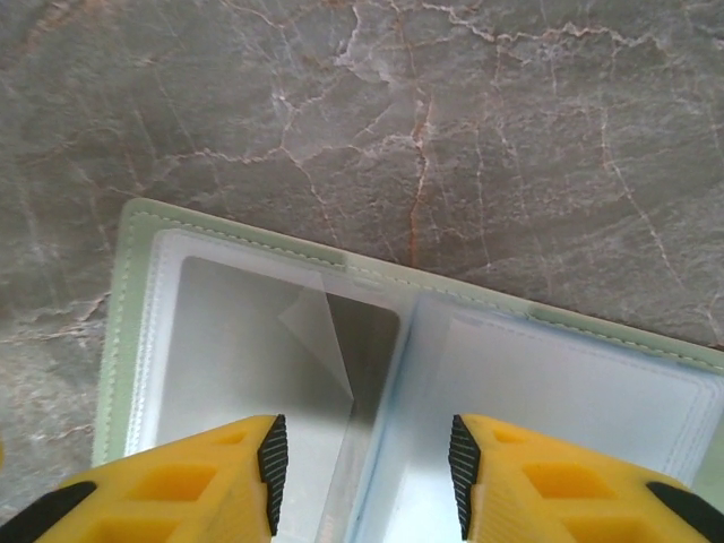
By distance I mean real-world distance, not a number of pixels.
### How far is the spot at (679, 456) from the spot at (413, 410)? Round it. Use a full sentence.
Going straight from the spot at (679, 456) to the spot at (413, 410) covers 6 cm.

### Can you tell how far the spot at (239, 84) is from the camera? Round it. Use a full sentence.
The estimated depth of the spot at (239, 84) from the camera is 10 cm.

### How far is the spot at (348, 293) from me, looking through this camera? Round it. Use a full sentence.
Seen from the camera, the spot at (348, 293) lies at a depth of 10 cm.

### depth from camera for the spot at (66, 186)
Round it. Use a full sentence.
The depth of the spot at (66, 186) is 12 cm.

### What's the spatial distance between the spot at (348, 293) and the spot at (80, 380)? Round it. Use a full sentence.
The 3D distance between the spot at (348, 293) and the spot at (80, 380) comes to 9 cm.

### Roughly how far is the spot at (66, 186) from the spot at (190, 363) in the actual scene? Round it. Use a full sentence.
As the crow flies, the spot at (66, 186) to the spot at (190, 363) is 6 cm.

